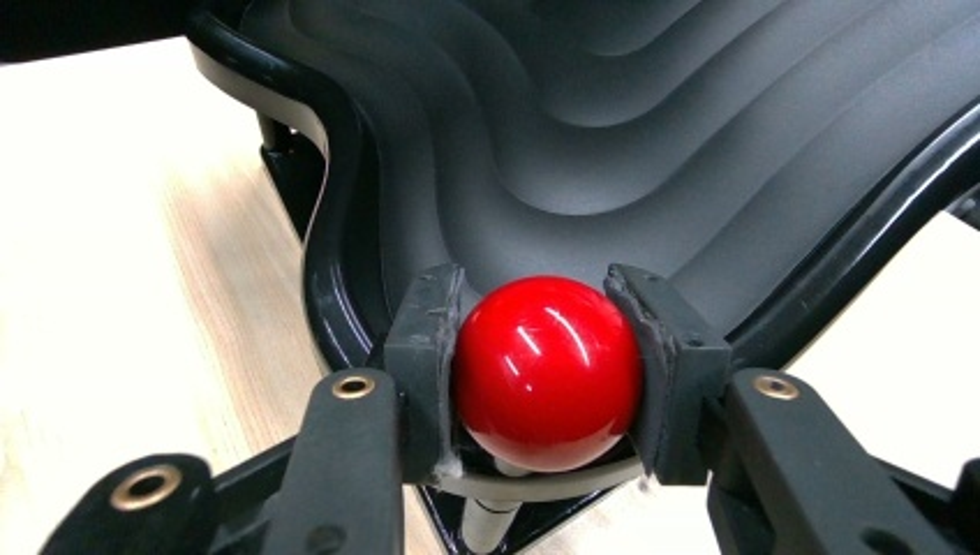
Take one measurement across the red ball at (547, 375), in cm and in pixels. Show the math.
Physical size ≈ 3.0 cm
Edges: (547, 278), (547, 470)
Apparent size = 470 − 278 = 192 px
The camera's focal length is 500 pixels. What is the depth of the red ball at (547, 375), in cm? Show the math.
Distance from the camera = focal length × physical size ÷ apparent size = 500 × 3.0 ÷ 192 = 7.8 cm
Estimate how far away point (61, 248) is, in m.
0.261
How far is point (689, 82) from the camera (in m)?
0.142
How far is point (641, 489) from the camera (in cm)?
21.1
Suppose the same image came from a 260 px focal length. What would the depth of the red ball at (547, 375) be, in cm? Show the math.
Distance from the camera = focal length × physical size ÷ apparent size = 260 × 3.0 ÷ 192 = 4.1 cm
